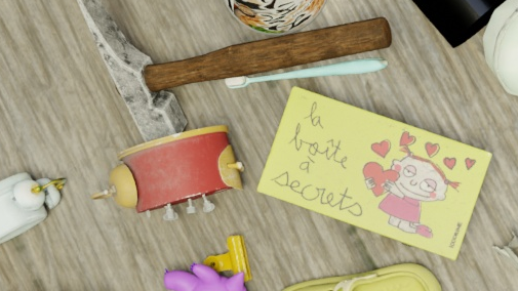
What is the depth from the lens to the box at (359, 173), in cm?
99.6
